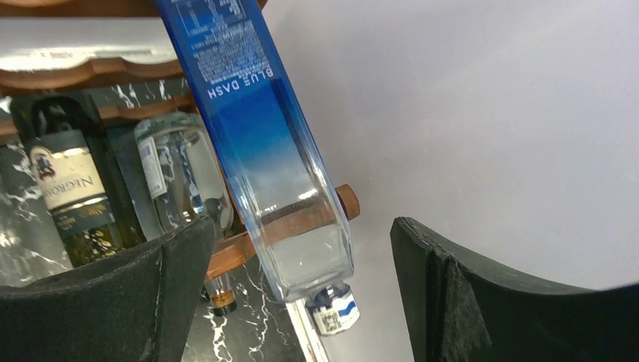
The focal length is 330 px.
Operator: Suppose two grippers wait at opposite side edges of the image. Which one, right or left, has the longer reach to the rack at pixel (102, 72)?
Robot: right
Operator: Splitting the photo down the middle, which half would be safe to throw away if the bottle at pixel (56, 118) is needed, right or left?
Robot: right
